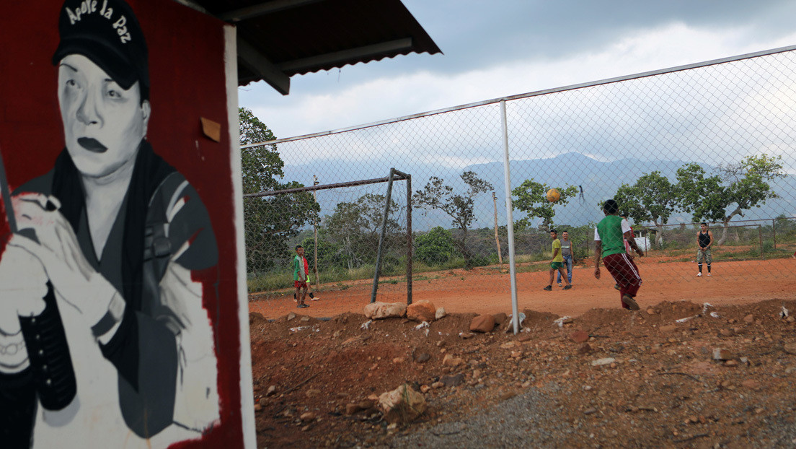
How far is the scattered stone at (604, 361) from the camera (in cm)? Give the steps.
Edge pixels: (591, 363), (615, 359)
Physical size ≈ 22.3 cm
Size in pixels = √((615 − 591)² + (363 − 359)²) = 24 px
Focal length ≈ 480 px
Distance from the camera = focal length × physical size / size in pixels = 480 × 22.3 / 24 = 446.0 cm
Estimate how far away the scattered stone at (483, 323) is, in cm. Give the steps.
Edge pixels: (470, 323), (494, 323)
Physical size ≈ 28.0 cm
Size in pixels = 494 − 470 = 24 px
Distance from the camera = focal length × physical size / size in pixels = 480 × 28.0 / 24 = 560.0 cm
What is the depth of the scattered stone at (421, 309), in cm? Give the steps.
Edge pixels: (406, 310), (436, 310)
Physical size ≈ 36.9 cm
Size in pixels = 436 − 406 = 30 px
Distance from the camera = focal length × physical size / size in pixels = 480 × 36.9 / 30 = 590.4 cm
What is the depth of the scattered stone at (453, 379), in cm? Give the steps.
Edge pixels: (439, 381), (464, 378)
Physical size ≈ 24.0 cm
Size in pixels = √((464 − 439)² + (381 − 378)²) = 25 px
Distance from the camera = focal length × physical size / size in pixels = 480 × 24.0 / 25 = 460.8 cm
